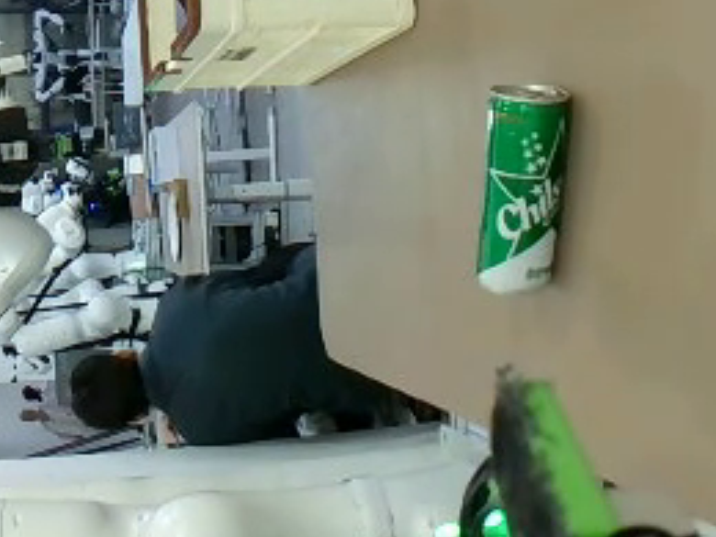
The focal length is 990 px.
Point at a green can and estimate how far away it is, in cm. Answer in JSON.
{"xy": [527, 117], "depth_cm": 60.9}
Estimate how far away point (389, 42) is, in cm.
95.4
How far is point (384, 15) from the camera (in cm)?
87.0
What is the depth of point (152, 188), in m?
3.557
